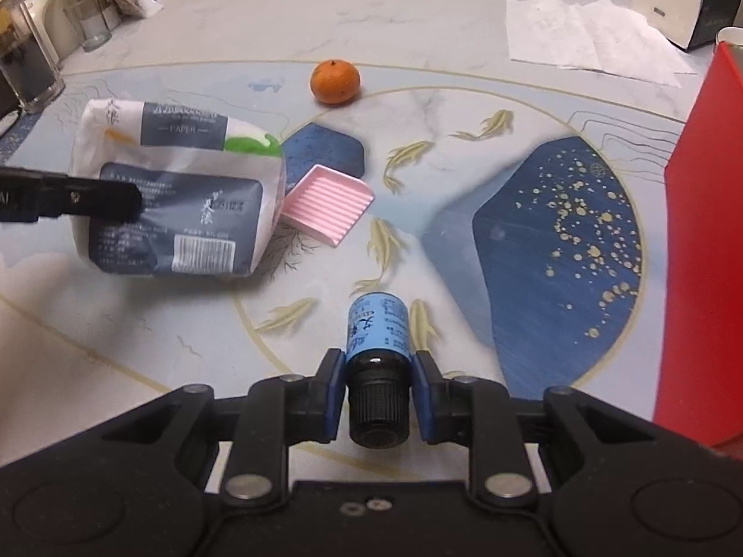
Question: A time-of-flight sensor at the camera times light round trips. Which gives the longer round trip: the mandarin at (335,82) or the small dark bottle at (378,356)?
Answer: the mandarin

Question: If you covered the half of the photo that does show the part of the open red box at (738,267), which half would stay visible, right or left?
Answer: left

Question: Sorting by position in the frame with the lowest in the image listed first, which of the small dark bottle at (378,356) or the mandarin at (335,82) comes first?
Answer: the small dark bottle

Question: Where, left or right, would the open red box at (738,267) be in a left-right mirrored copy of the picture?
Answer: left

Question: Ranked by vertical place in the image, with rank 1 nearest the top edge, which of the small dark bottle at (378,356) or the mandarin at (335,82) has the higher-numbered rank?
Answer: the small dark bottle

